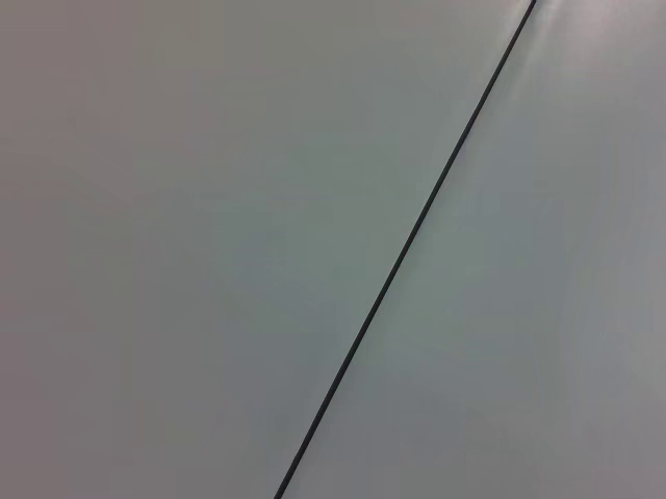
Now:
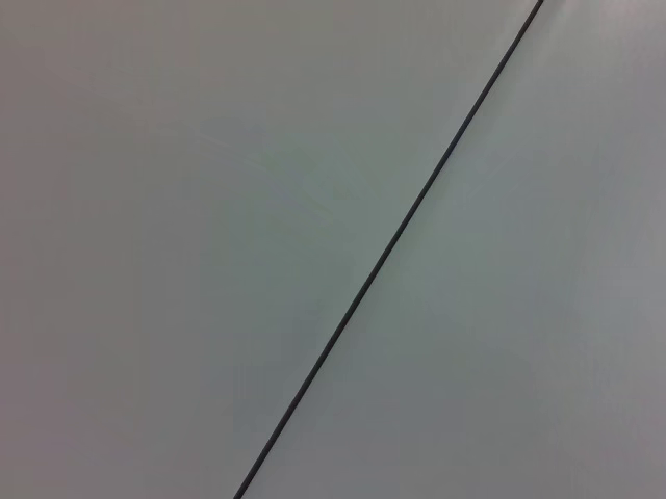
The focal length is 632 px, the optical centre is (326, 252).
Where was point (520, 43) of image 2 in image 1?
[484, 106]
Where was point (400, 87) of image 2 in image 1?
[371, 156]
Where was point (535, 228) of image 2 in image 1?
[512, 285]
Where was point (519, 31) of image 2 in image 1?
[482, 96]
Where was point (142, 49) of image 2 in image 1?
[117, 136]
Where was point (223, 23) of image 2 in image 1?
[196, 106]
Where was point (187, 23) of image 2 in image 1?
[161, 108]
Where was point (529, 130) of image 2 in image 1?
[498, 190]
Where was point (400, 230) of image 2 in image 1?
[380, 295]
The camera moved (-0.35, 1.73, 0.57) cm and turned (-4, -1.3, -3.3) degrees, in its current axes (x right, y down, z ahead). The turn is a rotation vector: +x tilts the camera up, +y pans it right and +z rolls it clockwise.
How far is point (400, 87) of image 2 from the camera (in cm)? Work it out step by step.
Same point in image 1: (371, 156)
Lens distortion: small
Corrected for the turn = (371, 156) rotated by (4, 1.3, 3.3) degrees = (393, 113)
Shift in y = 113 - 87 = 26 px
Pixels from centre = 113 - 252 = -139 px
Depth = (focal length · move down - pixels from centre · move ahead) / shift = (632 · 1.73 - (-139) · 0.57) / 26 = (1093.36 - (-79.23)) / 26 = 1172.59 / 26 = 45.1 cm
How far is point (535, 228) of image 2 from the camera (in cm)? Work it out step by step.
Same point in image 1: (512, 285)
Lens distortion: small
Corrected for the turn = (512, 285) rotated by (4, 1.3, 3.3) degrees = (526, 252)
Shift in y = 252 - 228 = 24 px
Pixels from centre = 252 - 252 = 0 px
Depth = (focal length · move down - pixels from centre · move ahead) / shift = (632 · 1.73 - 0 · 0.57) / 24 = (1093.36 - 0) / 24 = 1093.36 / 24 = 45.6 cm
